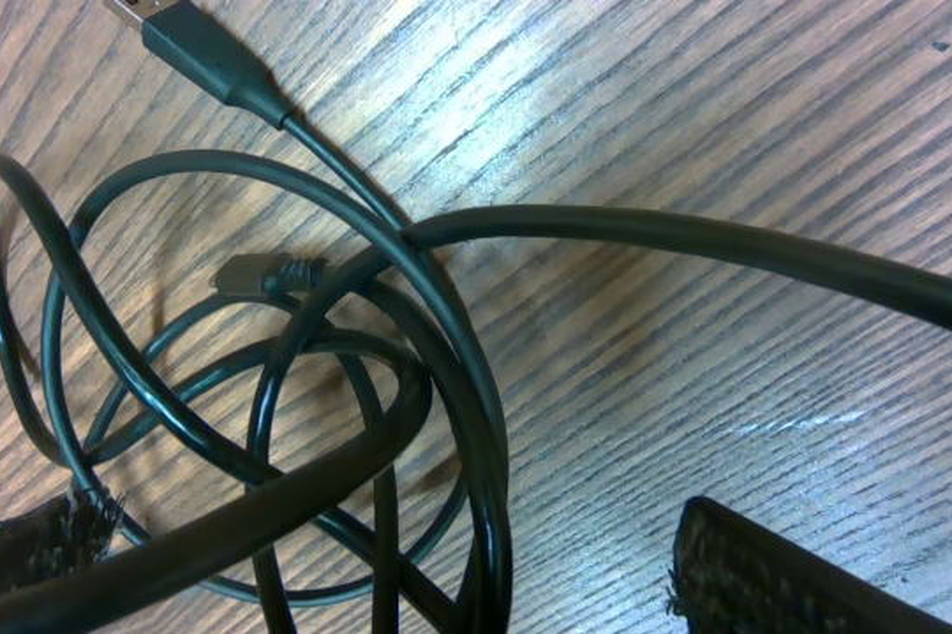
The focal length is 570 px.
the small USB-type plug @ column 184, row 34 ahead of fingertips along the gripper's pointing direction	8cm
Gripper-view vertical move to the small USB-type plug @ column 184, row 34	up
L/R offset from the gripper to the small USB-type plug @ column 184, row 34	left 5cm
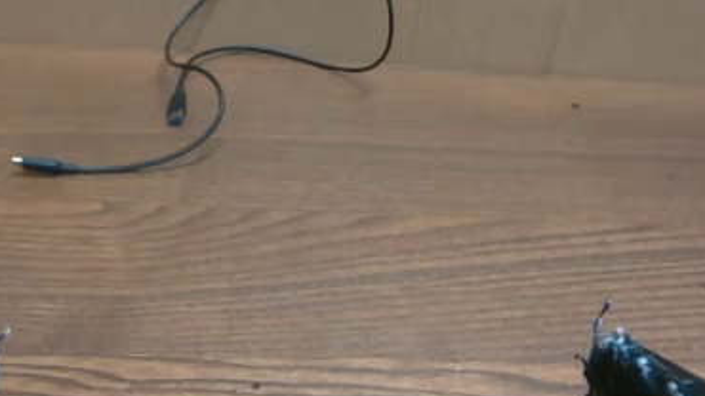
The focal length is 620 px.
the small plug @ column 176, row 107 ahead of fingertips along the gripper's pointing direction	39cm
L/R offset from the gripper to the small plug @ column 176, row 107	left 10cm
